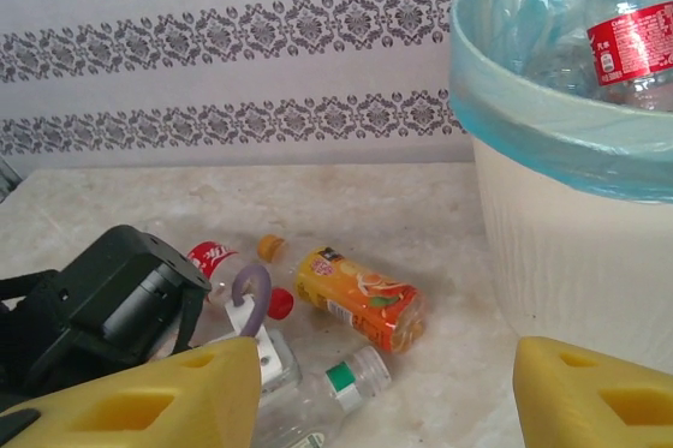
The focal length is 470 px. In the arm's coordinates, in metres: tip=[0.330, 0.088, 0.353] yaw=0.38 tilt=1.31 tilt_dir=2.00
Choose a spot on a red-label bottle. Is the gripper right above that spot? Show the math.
Red-label bottle: at (631, 33)
Going straight down, the gripper lands: below the image
Gap right in the image ≈ 0.166 m
Gap up in the image ≈ 0.274 m
Image right, in the arm's axes = (cos(yaw), sin(yaw)) = (cos(0.38), sin(0.38)) = (0.929, 0.371)
Image up, in the arm's axes = (-sin(yaw), cos(yaw)) = (-0.371, 0.929)
Move = gap right · image right + gap up · image up = 0.166 · (0.929, 0.371) + 0.274 · (-0.371, 0.929) = (0.053, 0.316) m
Target = tip + move = (0.330, 0.088) + (0.053, 0.316) = (0.383, 0.404) m
Length of the move = √(0.053² + 0.316²) = 0.320 m
Lined up (within 0.02 m)? 0.320 ≥ 0.02, so no
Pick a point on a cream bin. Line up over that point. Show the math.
Cream bin: at (601, 249)
Going straight down, the gripper lands: below the image
Gap right in the image ≈ 0.102 m
Gap up in the image ≈ 0.135 m
Image right, in the arm's axes = (cos(yaw), sin(yaw)) = (cos(0.38), sin(0.38)) = (0.929, 0.371)
Image up, in the arm's axes = (-sin(yaw), cos(yaw)) = (-0.371, 0.929)
Move = gap right · image right + gap up · image up = 0.102 · (0.929, 0.371) + 0.135 · (-0.371, 0.929) = (0.045, 0.163) m
Target = tip + move = (0.330, 0.088) + (0.045, 0.163) = (0.375, 0.251) m
Length of the move = √(0.045² + 0.163²) = 0.169 m
Lined up already (within 0.02 m)? 0.169 ≥ 0.02, so no
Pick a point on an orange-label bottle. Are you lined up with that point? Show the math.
Orange-label bottle: at (361, 299)
Going straight down, the gripper lands: below the image
Gap right in the image ≈ -0.073 m
Gap up in the image ≈ 0.213 m
Image right, in the arm's axes = (cos(yaw), sin(yaw)) = (cos(0.38), sin(0.38)) = (0.929, 0.371)
Image up, in the arm's axes = (-sin(yaw), cos(yaw)) = (-0.371, 0.929)
Move = gap right · image right + gap up · image up = -0.073 · (0.929, 0.371) + 0.213 · (-0.371, 0.929) = (-0.147, 0.171) m
Target = tip + move = (0.330, 0.088) + (-0.147, 0.171) = (0.183, 0.259) m
Length of the move = √((-0.147)² + 0.171²) = 0.225 m
Lined up (within 0.02 m)? 0.225 ≥ 0.02, so no
